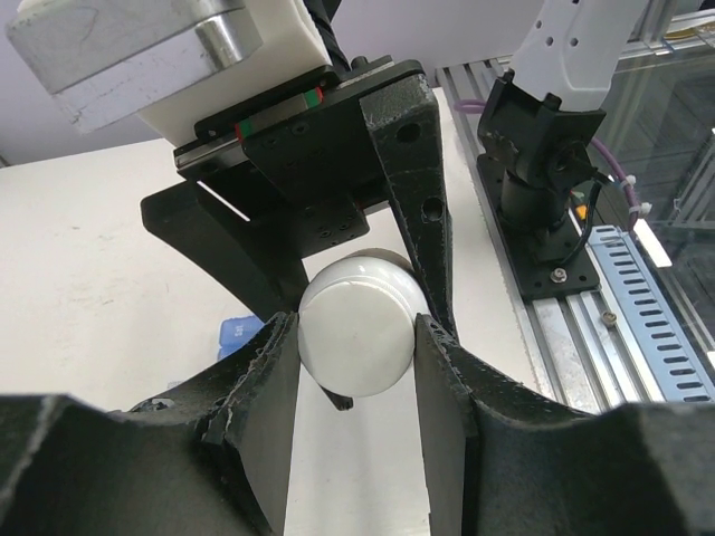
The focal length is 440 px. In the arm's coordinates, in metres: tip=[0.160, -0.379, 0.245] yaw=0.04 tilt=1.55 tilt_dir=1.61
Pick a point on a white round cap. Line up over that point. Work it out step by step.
White round cap: at (361, 306)
Where the gripper would land: (358, 325)
Error right in the image ≈ 0.003 m
Error up in the image ≈ 0.000 m
Image right, in the arm's axes = (cos(yaw), sin(yaw)) = (cos(0.04), sin(0.04)) = (0.999, 0.040)
Image up, in the arm's axes = (-sin(yaw), cos(yaw)) = (-0.040, 0.999)
Move = error right × image right + error up × image up = 0.003 × (0.999, 0.040) + 0.000 × (-0.040, 0.999) = (0.003, 0.000) m
Target = tip + move = (0.160, -0.379) + (0.003, 0.000) = (0.163, -0.379) m
Length of the move = √(0.003² + 0.000²) = 0.003 m
Lined up to begin with (within 0.02 m)? 0.003 < 0.02, so yes
